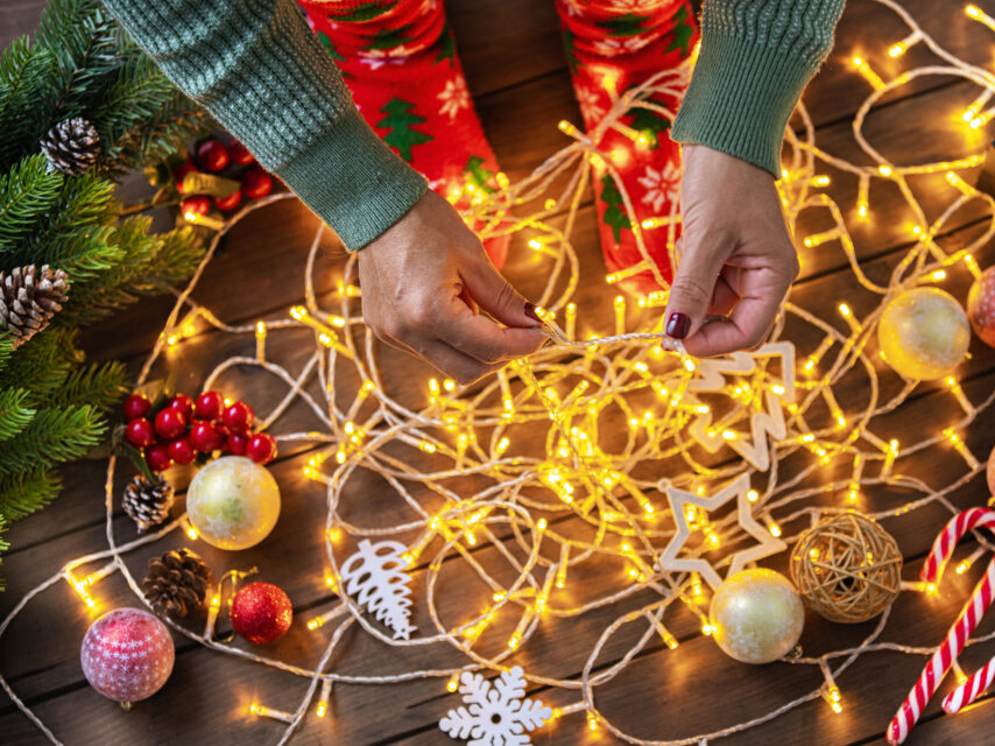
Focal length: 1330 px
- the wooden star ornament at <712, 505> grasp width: 6.8 centimeters
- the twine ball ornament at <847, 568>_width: 6.9 centimeters
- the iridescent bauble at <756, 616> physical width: 5.7 centimeters
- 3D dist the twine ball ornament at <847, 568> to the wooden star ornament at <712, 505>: 9.2 centimeters
